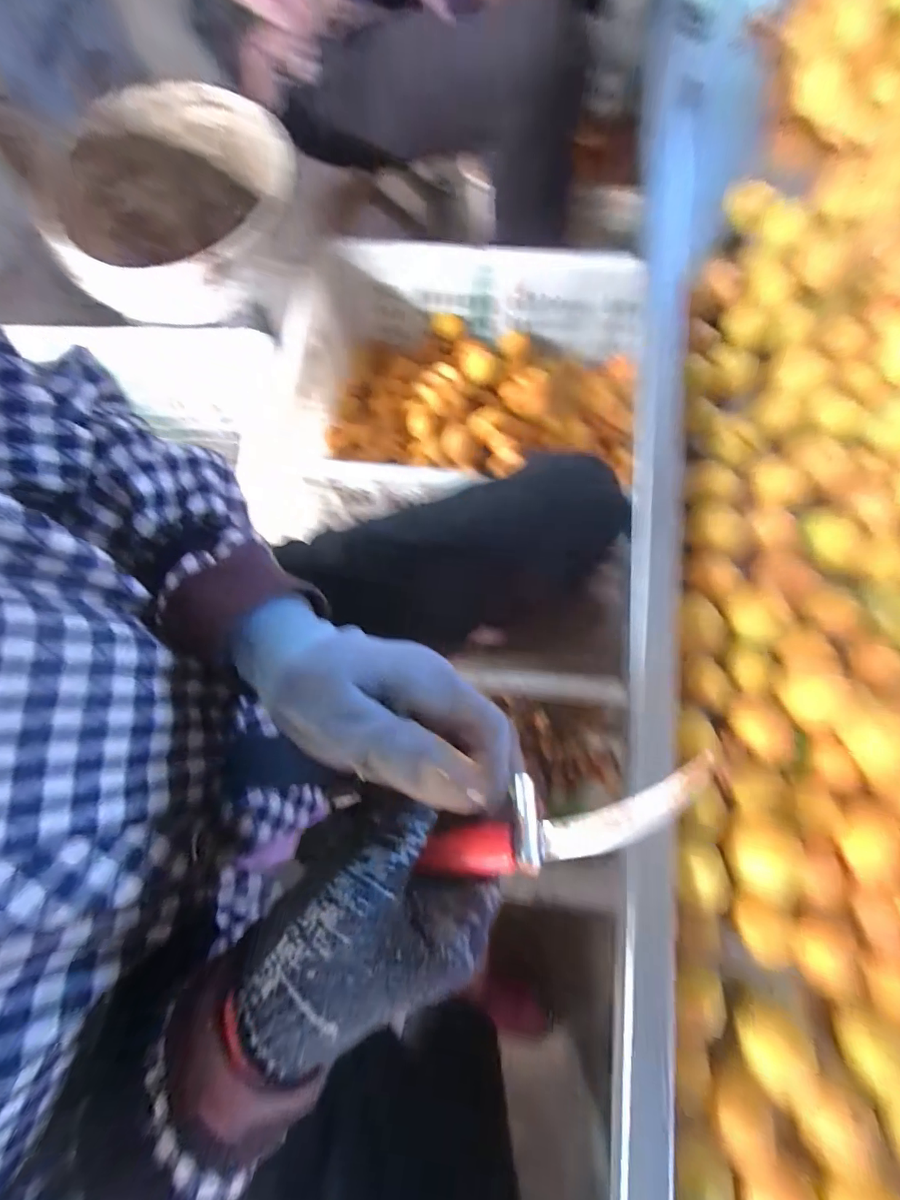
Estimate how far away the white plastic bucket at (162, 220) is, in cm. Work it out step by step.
Edge pixels: (25, 180), (296, 180)
Real size ≈ 35.6 cm
Size in the image = 296 − 25 = 271 px
Focal length ≈ 470 px
Distance from the camera = focal length × real size ÷ size in the image = 470 × 35.6 ÷ 271 = 61.7 cm
